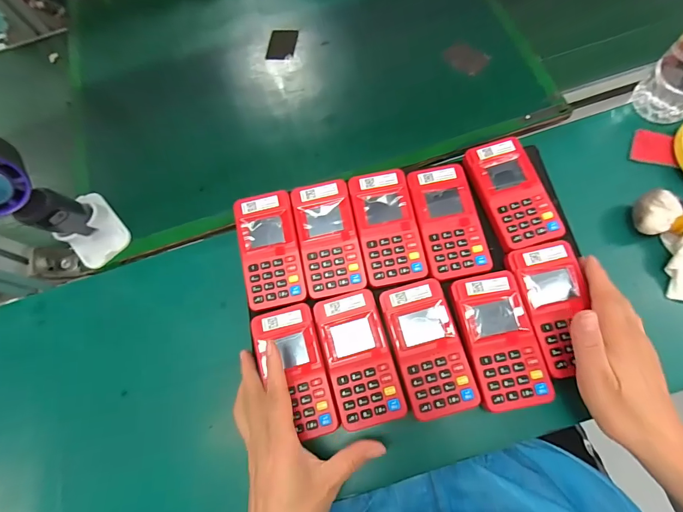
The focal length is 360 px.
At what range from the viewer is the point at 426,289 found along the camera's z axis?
34.8 cm

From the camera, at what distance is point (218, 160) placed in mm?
746

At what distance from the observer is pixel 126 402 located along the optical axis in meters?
0.512

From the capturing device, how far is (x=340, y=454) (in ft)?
0.965

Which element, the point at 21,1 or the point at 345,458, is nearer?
the point at 345,458

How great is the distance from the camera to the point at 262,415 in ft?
1.012

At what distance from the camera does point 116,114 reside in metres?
0.609

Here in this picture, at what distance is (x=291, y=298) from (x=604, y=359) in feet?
0.887

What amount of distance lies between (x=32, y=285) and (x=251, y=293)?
29.2 centimetres

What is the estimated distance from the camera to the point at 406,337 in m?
0.340

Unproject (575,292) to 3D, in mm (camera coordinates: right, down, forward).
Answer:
(221, 34, 339)

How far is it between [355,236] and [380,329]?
0.098 meters

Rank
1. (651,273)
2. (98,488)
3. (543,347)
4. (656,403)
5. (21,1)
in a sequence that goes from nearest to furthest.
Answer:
1. (656,403)
2. (543,347)
3. (651,273)
4. (98,488)
5. (21,1)

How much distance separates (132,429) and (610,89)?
773mm

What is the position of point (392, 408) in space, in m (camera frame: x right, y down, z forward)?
(0.046, 0.136, 0.322)

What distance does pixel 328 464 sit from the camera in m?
0.291

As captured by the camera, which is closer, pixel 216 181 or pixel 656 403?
pixel 656 403

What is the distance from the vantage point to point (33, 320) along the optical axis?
42.0cm

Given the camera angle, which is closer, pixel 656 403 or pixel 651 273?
pixel 656 403

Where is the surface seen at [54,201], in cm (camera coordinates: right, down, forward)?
(-28.4, -5.4, 35.7)

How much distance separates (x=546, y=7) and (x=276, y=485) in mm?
1073

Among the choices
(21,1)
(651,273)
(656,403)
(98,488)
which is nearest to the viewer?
(656,403)

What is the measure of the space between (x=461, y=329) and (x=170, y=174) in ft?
2.001
